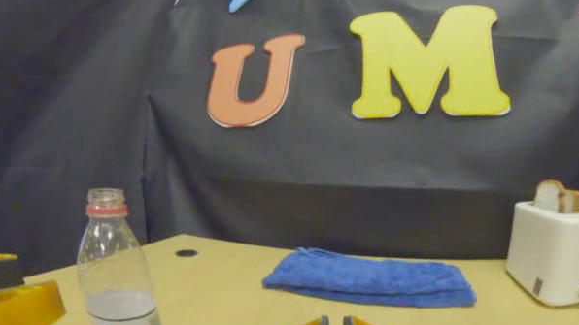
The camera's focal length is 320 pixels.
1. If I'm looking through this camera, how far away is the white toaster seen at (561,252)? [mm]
293 millimetres
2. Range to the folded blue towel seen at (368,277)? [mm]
481 millimetres
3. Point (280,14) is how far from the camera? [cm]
88.9 centimetres
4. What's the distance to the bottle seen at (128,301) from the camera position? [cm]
17.6 centimetres
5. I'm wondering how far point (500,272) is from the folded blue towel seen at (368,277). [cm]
28.3 centimetres
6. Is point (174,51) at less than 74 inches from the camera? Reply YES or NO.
YES
